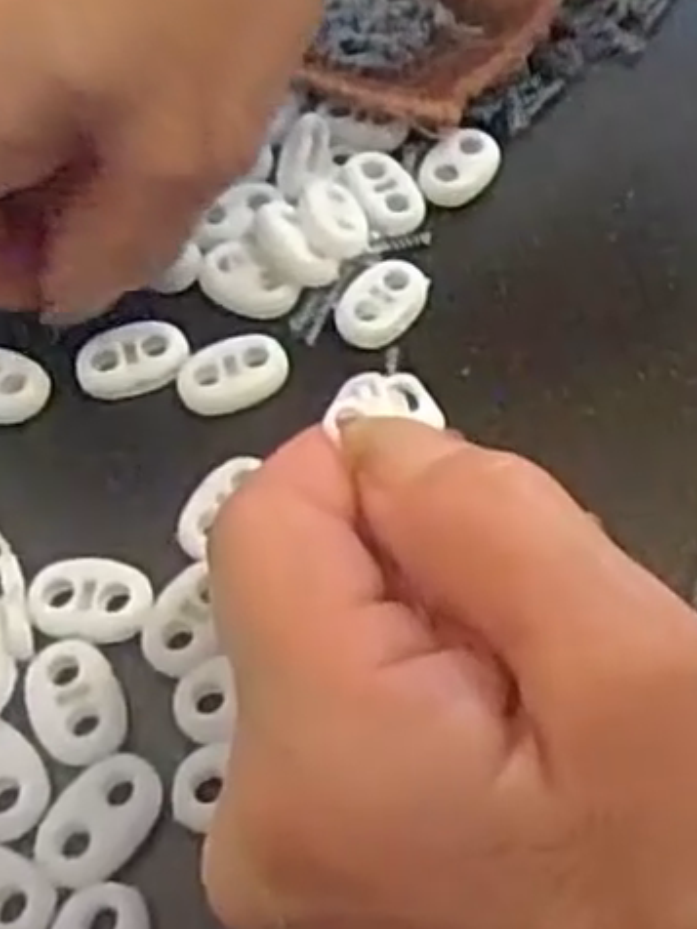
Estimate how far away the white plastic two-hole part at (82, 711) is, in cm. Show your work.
Opposite edges: (74, 640), (74, 768)
Real span ≈ 2.2 cm
Span in the image = 768 - 640 = 128 px
Focal length ≈ 1290 px
Depth = focal length · real span / span in the image = 1290 · 2.2 / 128 = 22.2 cm
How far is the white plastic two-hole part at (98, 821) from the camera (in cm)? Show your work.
Opposite edges: (151, 766), (49, 879)
Real span ≈ 2.5 cm
Span in the image = √((151 - 49)² + (879 - 766)²) = 152 px
Depth = focal length · real span / span in the image = 1290 · 2.5 / 152 = 21.2 cm
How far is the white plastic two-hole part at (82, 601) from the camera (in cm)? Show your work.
Opposite edges: (27, 601), (152, 601)
Real span ≈ 2.3 cm
Span in the image = 152 - 27 = 125 px
Depth = focal length · real span / span in the image = 1290 · 2.3 / 125 = 23.7 cm
